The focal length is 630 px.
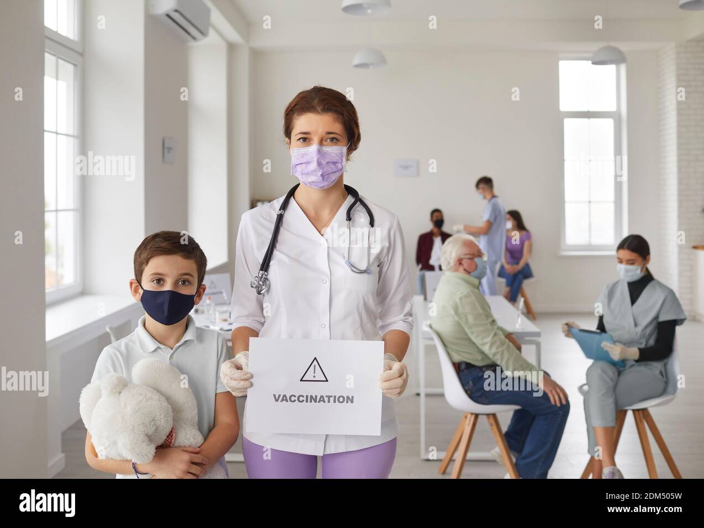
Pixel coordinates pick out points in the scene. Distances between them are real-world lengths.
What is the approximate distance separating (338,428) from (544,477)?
6.74 feet

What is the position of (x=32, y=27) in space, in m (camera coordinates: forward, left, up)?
(3.05, 1.55, 1.15)

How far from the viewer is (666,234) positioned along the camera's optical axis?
9.05 metres

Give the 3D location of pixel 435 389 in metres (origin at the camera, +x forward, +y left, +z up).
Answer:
(5.28, -0.70, -1.05)

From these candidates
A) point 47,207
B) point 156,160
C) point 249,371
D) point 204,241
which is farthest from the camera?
point 204,241

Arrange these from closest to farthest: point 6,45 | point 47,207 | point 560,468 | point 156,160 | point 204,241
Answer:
point 6,45
point 560,468
point 47,207
point 156,160
point 204,241

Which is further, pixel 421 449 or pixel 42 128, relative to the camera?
pixel 421 449

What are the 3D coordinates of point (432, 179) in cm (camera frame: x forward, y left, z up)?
(939, -119, 126)

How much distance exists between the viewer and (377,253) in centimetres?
164

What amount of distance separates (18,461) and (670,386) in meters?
3.20

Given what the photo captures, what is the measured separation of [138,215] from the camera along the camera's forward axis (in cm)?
505

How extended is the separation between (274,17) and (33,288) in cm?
647

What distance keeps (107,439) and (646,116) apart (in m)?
9.62

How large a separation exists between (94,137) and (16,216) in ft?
7.41

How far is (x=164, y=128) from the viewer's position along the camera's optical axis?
18.3ft

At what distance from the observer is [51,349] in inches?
137

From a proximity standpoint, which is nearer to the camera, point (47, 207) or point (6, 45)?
point (6, 45)

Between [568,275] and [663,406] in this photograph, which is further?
[568,275]

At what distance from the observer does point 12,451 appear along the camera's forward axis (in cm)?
292

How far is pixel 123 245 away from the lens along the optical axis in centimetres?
506

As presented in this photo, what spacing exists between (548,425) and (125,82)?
4.03 metres

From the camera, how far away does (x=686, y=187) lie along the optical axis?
28.5ft

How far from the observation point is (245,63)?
8739 mm
